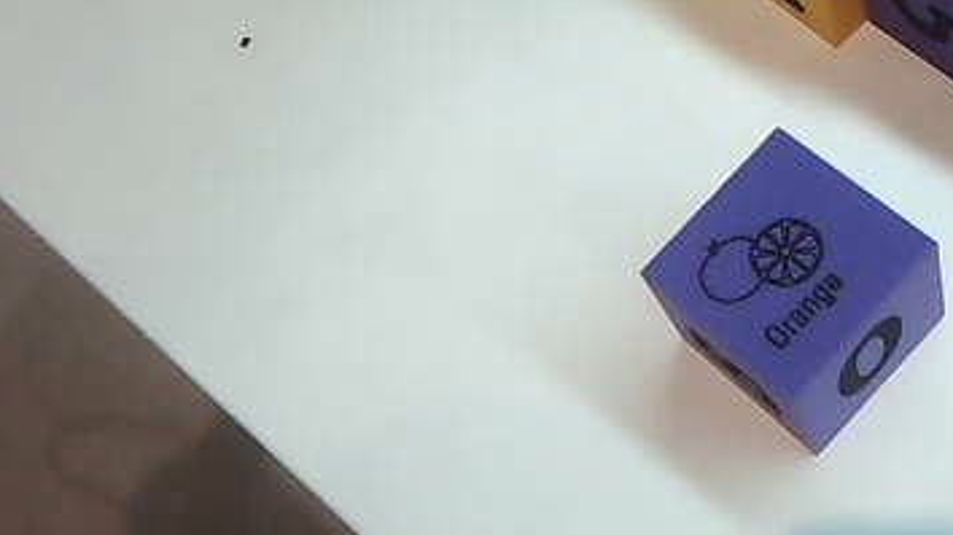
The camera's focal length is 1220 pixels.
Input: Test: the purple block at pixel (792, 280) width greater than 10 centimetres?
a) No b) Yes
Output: a
